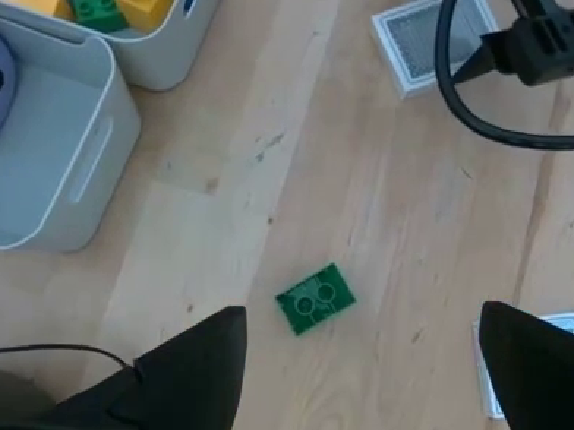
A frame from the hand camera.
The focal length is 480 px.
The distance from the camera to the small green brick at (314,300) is 32.1 centimeters.
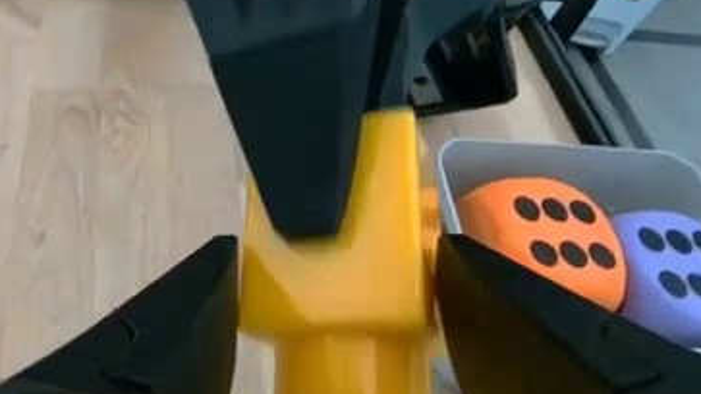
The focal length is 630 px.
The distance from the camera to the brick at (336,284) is 10.4 centimeters.
